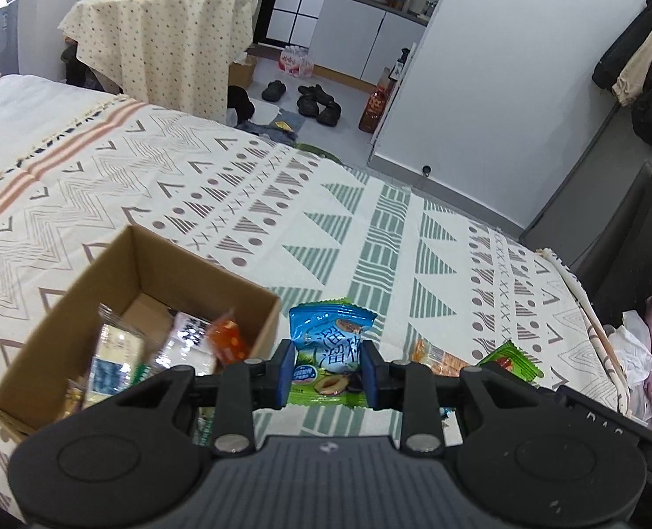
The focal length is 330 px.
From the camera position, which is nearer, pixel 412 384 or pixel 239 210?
pixel 412 384

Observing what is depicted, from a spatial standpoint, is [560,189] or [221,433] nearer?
[221,433]

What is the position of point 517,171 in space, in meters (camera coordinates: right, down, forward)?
(0.903, -0.444, 1.310)

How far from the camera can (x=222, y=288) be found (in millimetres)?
253

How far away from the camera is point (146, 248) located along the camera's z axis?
252mm

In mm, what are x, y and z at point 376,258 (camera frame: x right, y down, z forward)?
(70, -9, 448)

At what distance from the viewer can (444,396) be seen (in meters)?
0.090

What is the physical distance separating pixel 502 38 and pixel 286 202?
1.210 meters

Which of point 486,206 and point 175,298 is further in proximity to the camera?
point 486,206

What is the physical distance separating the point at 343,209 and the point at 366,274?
129 mm

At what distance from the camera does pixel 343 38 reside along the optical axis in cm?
206.1

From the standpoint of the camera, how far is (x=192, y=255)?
9.58 inches

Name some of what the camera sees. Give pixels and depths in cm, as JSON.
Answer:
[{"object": "box", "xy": [68, 311], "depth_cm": 18.8}, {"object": "orange pack", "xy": [228, 341], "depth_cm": 25.4}, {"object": "bed", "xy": [375, 223], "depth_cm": 49.8}, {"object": "blue packet", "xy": [331, 341], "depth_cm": 14.0}]

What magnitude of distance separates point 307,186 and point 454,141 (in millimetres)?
1108

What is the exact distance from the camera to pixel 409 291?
0.418 m

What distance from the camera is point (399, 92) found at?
1266 millimetres

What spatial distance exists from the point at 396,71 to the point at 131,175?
1.497 metres

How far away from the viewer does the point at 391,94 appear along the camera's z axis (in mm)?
1517
